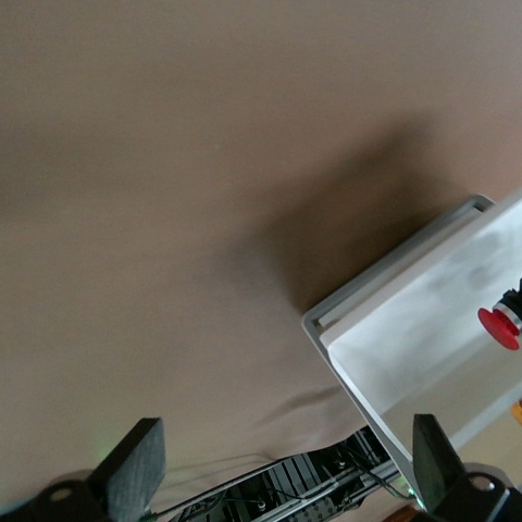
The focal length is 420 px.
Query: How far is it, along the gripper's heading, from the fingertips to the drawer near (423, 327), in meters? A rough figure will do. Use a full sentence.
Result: For the fingertips to be even with the drawer near (423, 327), the arm must advance 0.30 m.
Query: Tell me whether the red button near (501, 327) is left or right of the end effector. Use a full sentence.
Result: In the photo, the red button near (501, 327) is found to the right of the gripper.
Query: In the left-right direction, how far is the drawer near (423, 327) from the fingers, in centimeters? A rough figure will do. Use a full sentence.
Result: Measured left/right from the fingertips, the drawer near (423, 327) sits 13 cm right.
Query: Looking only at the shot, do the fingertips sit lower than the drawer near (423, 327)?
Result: Yes.
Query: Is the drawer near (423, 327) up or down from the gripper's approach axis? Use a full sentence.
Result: In the gripper's own frame, the vertical direction toward the drawer near (423, 327) is down.
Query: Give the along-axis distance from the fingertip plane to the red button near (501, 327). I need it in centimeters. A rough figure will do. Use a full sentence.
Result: The remaining forward travel before the fingers are even with the red button near (501, 327) is 20 cm.
